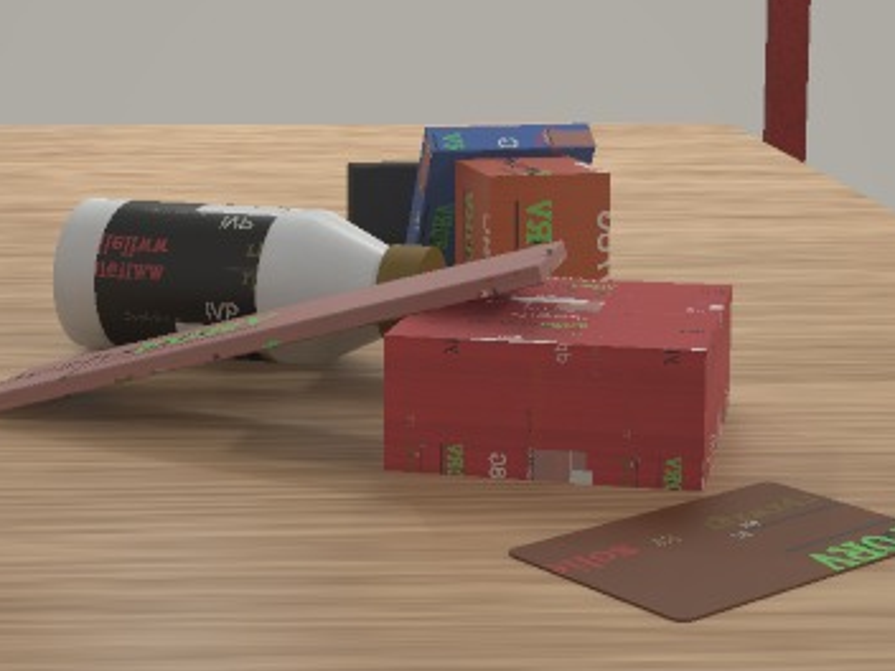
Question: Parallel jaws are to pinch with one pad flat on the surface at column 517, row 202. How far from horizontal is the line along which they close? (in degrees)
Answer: 0 degrees.

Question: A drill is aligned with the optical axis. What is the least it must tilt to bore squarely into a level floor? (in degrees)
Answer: 78 degrees.

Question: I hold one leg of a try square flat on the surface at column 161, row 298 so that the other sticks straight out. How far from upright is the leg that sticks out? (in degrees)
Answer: 86 degrees.

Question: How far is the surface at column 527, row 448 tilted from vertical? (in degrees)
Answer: 0 degrees.

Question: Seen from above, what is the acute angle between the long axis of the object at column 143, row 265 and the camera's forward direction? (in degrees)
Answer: 71 degrees.

